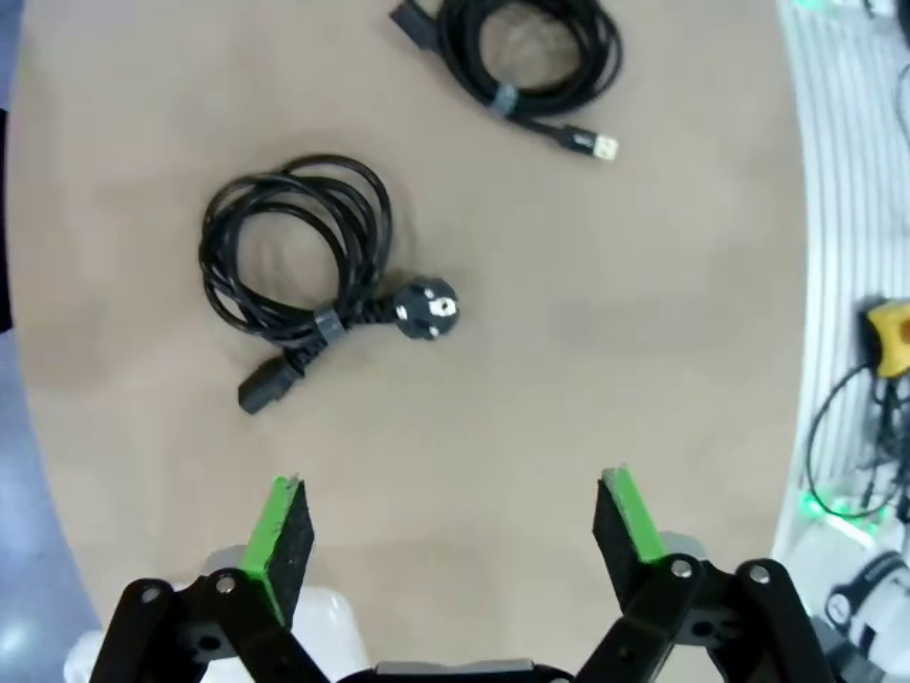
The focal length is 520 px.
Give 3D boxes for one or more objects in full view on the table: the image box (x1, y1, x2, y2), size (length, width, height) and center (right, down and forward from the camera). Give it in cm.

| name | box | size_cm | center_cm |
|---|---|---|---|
| black power cord | [199, 155, 459, 414] | [13.6, 12.8, 3.3] | [-8.3, -4.4, 28.0] |

